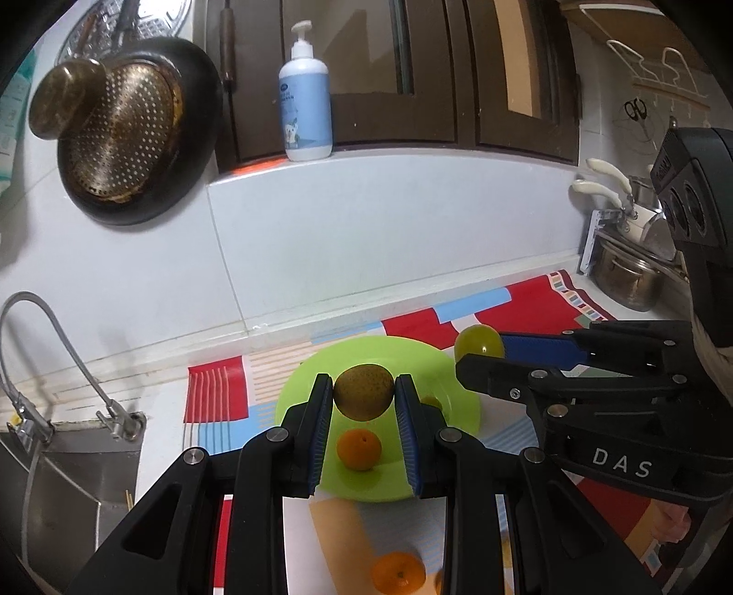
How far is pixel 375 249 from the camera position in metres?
0.369

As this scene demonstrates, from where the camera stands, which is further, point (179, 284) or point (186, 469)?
point (179, 284)

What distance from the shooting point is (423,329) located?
40.0 centimetres

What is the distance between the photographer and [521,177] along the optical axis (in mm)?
375

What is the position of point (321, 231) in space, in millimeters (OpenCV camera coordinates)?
(-51, -97, 331)

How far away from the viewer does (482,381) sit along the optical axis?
0.387 ft

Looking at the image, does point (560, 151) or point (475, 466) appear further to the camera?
point (560, 151)

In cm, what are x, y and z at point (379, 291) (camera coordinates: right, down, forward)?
(2.3, -2.8, 40.4)

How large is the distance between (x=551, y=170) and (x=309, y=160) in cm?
42.6

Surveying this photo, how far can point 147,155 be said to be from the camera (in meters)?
0.180

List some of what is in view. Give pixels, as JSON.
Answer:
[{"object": "orange", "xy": [397, 576]}]

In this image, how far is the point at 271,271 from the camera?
0.337m

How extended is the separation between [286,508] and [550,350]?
0.247m

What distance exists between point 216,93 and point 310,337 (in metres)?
0.332

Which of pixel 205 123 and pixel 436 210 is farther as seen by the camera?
pixel 436 210

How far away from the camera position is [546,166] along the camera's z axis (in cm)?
37.8

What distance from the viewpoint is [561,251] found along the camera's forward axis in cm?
50.3

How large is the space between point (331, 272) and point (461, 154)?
0.256 meters
